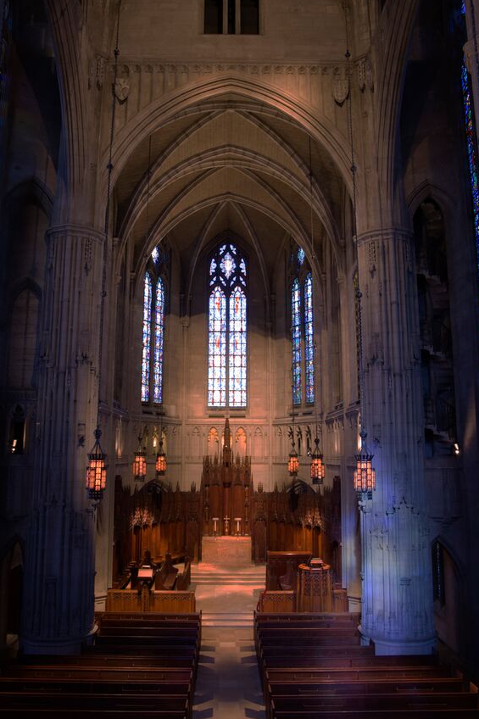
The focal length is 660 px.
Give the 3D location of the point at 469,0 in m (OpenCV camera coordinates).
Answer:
(3.64, -5.68, 10.22)

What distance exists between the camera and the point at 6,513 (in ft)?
59.5

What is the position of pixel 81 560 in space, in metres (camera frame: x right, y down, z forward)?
(-3.95, 5.03, 16.82)

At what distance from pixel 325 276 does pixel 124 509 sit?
42.9 feet

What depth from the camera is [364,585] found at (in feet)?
56.1

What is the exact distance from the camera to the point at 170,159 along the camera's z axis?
26.1 meters

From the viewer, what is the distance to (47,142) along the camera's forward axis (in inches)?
751

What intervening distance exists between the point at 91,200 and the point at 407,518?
38.9 ft

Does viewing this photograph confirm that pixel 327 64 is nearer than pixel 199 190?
Yes

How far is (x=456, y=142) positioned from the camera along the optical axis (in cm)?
1867

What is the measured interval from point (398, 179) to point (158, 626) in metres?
13.5

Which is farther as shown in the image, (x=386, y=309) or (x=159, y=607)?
(x=159, y=607)

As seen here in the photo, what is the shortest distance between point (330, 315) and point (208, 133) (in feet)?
30.1

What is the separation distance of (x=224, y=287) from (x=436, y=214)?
58.6 ft

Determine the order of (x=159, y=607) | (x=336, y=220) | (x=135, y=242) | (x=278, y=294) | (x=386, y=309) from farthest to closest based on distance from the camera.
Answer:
(x=278, y=294) > (x=135, y=242) > (x=336, y=220) > (x=159, y=607) > (x=386, y=309)

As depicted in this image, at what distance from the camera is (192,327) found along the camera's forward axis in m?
35.4

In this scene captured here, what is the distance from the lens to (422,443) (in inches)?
673

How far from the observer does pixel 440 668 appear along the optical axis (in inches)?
517

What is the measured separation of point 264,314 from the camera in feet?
117

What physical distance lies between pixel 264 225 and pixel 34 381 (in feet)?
60.3

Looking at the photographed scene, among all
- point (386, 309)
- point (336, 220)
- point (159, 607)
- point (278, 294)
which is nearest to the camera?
point (386, 309)

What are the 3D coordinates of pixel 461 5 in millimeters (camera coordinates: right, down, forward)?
(5994, -9550, 17433)

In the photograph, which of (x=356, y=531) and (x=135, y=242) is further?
(x=135, y=242)
